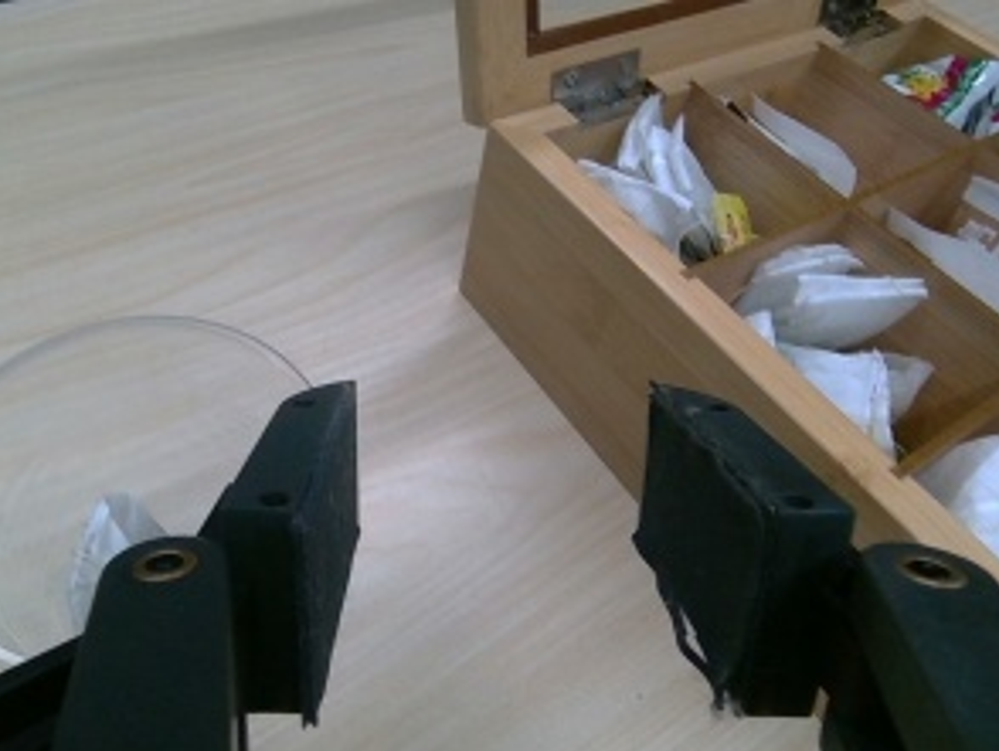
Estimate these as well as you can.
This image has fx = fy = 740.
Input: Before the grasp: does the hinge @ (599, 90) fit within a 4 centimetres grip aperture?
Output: yes
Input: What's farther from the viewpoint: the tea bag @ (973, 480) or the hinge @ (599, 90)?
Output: The hinge lies farther out.
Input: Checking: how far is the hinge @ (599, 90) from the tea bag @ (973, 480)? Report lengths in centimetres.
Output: The distance is about 16.3 centimetres.
